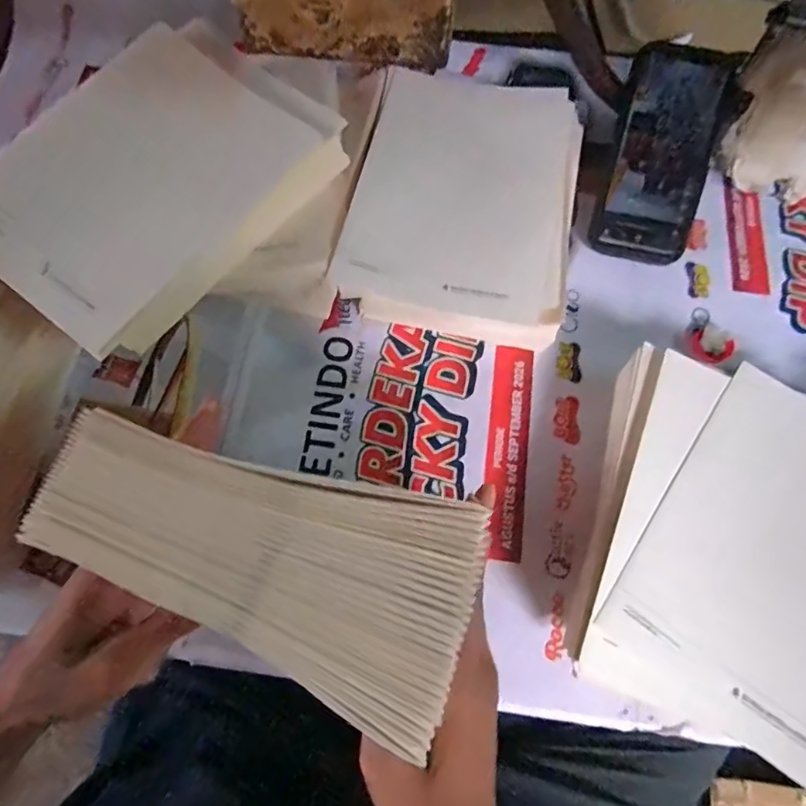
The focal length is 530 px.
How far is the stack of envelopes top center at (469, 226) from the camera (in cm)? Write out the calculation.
Opposite edges: (482, 83), (438, 332)
True span across the view ≈ 21.4 cm
Apparent span = √((482 − 438)² + (332 − 83)²) = 253 px
Depth = focal length × true span ÷ apparent span = 530 × 21.4 ÷ 253 = 44.8 cm
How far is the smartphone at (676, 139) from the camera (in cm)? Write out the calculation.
Opposite edges: (695, 46), (641, 262)
True span across the view ≈ 18.9 cm
Apparent span = √((695 − 641)² + (262 − 46)²) = 223 px
Depth = focal length × true span ÷ apparent span = 530 × 18.9 ÷ 223 = 44.9 cm
